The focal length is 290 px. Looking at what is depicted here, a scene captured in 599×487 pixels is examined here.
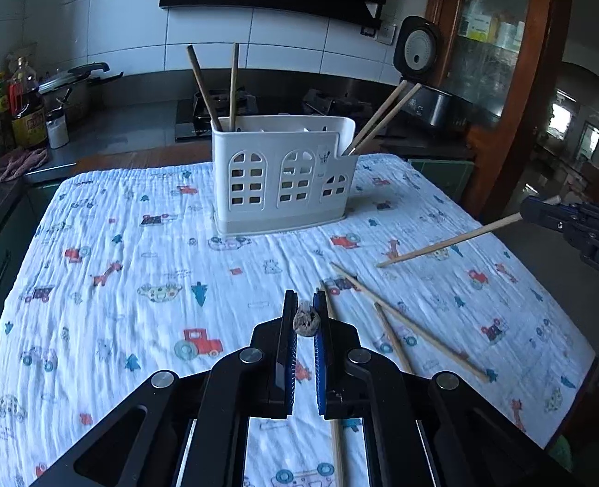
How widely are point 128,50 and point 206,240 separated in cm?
96.1

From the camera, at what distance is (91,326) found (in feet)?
0.756

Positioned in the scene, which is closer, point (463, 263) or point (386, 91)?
point (463, 263)

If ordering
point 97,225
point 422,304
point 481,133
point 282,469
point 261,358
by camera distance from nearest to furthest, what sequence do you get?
1. point 261,358
2. point 282,469
3. point 422,304
4. point 97,225
5. point 481,133

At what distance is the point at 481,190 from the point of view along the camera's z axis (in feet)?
3.373

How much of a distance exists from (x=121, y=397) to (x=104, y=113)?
100.4 centimetres

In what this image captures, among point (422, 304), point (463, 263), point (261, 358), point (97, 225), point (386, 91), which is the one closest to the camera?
point (261, 358)

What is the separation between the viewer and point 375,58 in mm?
1112

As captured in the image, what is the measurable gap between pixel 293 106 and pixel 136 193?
2.479 ft

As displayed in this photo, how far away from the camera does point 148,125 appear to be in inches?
27.56

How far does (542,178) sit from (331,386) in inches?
210.57

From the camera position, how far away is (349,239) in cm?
39.7

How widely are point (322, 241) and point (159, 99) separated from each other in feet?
3.092

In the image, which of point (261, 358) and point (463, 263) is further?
point (463, 263)

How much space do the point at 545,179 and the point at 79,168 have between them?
559.7cm

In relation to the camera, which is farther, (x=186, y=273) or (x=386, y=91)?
(x=386, y=91)

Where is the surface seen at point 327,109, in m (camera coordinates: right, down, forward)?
(0.096, -0.459, 0.903)

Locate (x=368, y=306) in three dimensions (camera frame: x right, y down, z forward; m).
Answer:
(0.076, 0.071, 0.309)

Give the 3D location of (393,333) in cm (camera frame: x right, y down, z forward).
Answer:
(9.7, 9.6, 27.8)

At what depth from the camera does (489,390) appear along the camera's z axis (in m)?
0.228

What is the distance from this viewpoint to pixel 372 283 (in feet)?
1.103

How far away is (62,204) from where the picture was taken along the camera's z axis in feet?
1.209

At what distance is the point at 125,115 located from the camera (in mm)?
768
